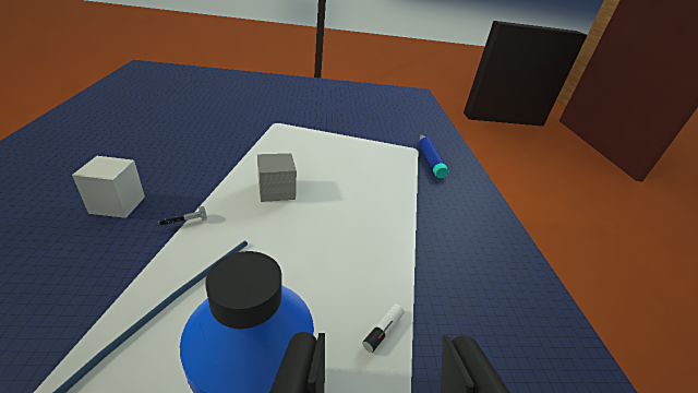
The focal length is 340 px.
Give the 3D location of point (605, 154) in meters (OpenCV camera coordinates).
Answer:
(1.616, -0.264, 2.164)

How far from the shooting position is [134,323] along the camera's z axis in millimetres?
247

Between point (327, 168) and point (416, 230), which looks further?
point (327, 168)

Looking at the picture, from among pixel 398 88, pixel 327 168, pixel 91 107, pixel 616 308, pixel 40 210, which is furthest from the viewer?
pixel 616 308

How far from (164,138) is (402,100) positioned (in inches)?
17.33

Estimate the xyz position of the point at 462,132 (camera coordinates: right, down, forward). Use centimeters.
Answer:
(73.7, -41.3, 222.5)

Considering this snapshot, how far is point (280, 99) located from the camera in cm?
62.6

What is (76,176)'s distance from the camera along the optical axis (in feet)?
1.019

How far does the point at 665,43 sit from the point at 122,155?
2.535m

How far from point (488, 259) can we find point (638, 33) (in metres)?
2.463

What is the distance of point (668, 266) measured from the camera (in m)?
1.381

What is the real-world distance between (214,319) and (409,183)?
13.36 inches

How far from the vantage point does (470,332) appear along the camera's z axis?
279 mm

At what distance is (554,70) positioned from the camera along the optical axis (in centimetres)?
223.9

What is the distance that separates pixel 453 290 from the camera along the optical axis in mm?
312

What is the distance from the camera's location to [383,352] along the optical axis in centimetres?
25.6

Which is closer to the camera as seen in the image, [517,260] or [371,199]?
[517,260]

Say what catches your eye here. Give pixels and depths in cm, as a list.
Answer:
- bolt [187,217]: 33.5 cm
- bottle [241,326]: 13.6 cm
- battery [383,328]: 26.0 cm
- block [276,177]: 36.7 cm
- marker [433,157]: 47.9 cm
